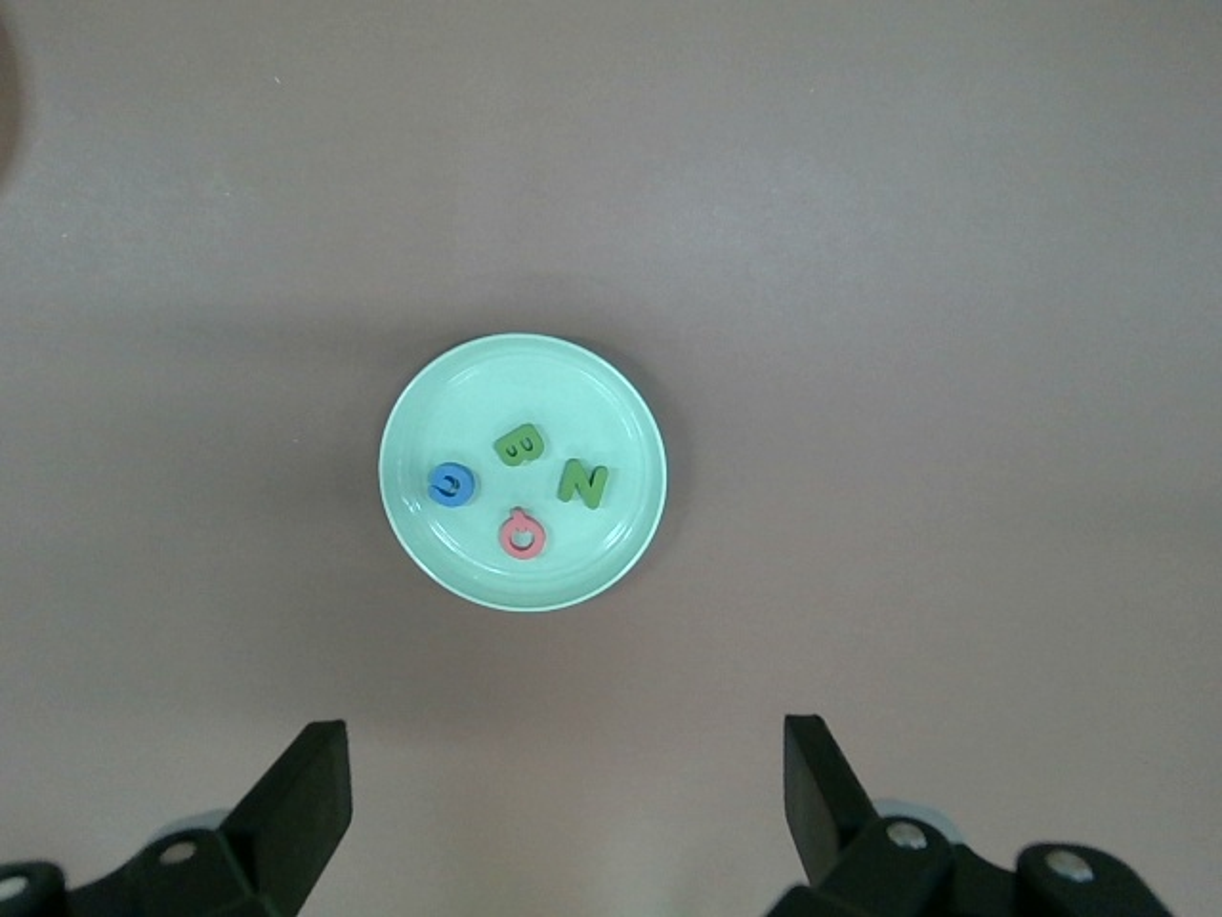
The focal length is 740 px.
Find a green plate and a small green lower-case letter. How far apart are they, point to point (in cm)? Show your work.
Green plate: at (562, 514), depth: about 53.8 cm
Small green lower-case letter: at (583, 482), depth: about 52.6 cm
Gap across the image: about 2.9 cm
Depth gap = 53.8 - 52.6 = 1.2 cm
Distance = sqrt(gap across the image^2 + depth gap^2) = sqrt(2.9^2 + 1.2^2) = 3.1 cm
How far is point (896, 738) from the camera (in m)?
0.579
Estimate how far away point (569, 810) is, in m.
0.601
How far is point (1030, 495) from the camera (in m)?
0.531
